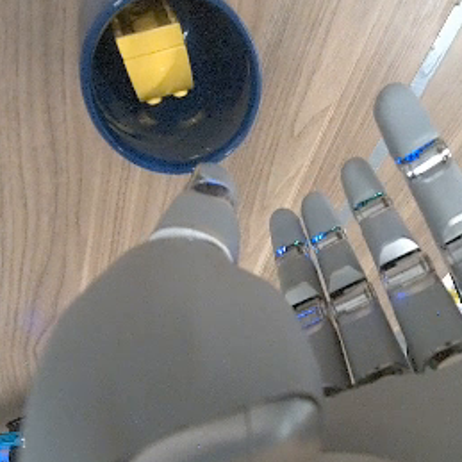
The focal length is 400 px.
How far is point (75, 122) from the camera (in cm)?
27.6
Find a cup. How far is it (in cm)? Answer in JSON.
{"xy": [173, 134], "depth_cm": 22.5}
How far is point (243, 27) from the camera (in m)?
0.169
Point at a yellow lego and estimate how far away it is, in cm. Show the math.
Location: (147, 27)
Edges: (125, 62), (183, 39)
Size in the image = √((183 − 125)² + (62 − 39)²) = 62 px
Physical size ≈ 3.1 cm
Distance = focal length × physical size / size in the image = 400 × 3.1 / 62 = 20.0 cm
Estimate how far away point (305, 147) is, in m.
0.363
